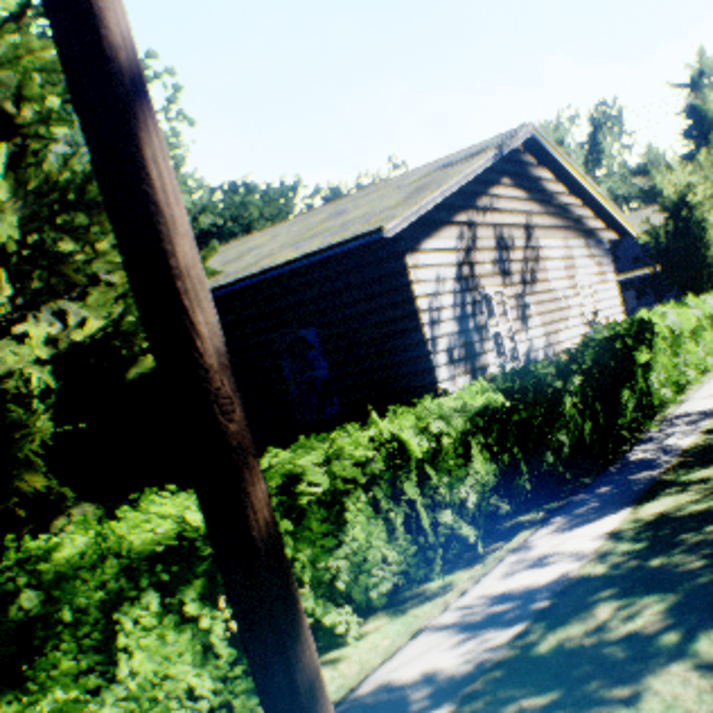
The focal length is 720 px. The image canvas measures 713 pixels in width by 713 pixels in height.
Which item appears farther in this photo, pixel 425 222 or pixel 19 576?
pixel 425 222

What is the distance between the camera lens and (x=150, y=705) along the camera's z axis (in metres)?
5.26

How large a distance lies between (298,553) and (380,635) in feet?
4.18

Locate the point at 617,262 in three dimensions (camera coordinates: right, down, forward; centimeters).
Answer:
(2210, -791, 5903)

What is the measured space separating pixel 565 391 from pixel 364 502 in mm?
5767

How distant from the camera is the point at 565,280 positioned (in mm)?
16592

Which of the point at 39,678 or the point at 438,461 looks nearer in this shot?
the point at 39,678

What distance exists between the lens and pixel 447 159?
1597 centimetres

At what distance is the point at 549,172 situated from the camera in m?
17.0

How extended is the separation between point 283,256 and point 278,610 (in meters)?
10.4

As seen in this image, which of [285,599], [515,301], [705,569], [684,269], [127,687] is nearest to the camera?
[285,599]

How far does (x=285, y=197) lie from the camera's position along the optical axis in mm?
40608

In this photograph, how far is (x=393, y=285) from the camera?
11830 millimetres

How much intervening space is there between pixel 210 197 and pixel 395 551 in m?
36.1

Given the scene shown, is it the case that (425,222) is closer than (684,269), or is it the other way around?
(425,222)

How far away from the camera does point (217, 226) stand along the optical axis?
42.7 m

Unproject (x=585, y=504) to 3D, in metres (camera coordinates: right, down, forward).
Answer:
(3.23, 2.08, 9.61)

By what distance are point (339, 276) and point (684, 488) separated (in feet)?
21.4

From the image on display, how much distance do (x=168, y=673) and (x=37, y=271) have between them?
8119mm

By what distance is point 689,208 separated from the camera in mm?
23176

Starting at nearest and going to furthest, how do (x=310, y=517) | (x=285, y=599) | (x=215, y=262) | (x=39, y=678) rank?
1. (x=285, y=599)
2. (x=39, y=678)
3. (x=310, y=517)
4. (x=215, y=262)

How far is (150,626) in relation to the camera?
5.51 m

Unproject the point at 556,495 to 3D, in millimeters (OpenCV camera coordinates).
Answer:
(3196, 2214, 10993)
